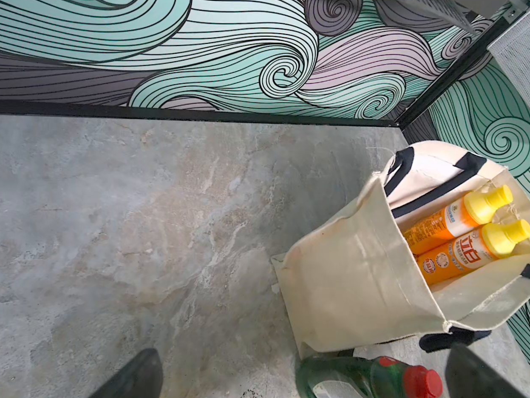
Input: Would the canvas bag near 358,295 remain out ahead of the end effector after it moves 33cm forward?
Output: no
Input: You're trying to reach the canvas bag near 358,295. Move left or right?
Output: Right!
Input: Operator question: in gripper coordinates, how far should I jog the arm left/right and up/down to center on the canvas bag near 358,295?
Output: 6.0cm right / 14.7cm down
